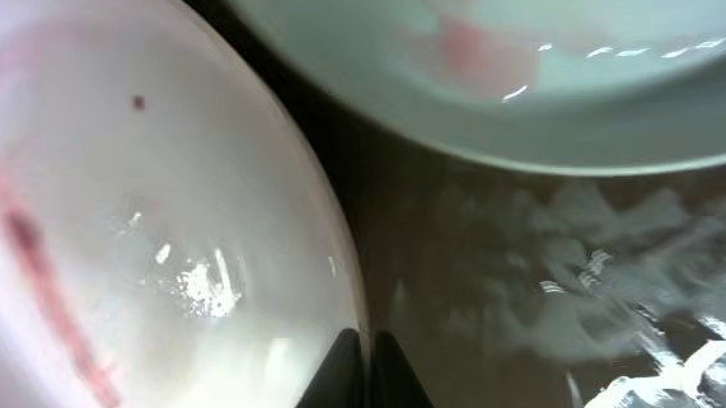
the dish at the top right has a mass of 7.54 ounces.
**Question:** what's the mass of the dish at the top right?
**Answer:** its mass is 7.54 ounces.

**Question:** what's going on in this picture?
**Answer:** it's a close-up of two pale, shiny dishes with reddish marks on a dark, glossy surface, with the dark tips of a gripper at the bottom edge.

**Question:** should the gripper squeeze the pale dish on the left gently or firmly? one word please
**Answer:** gently

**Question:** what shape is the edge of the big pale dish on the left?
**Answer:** its edge is a smooth, rounded curve.

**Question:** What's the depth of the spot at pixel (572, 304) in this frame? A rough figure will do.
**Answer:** About 11 cm.

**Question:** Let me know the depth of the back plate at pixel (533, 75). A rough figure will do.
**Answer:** About 10 cm.

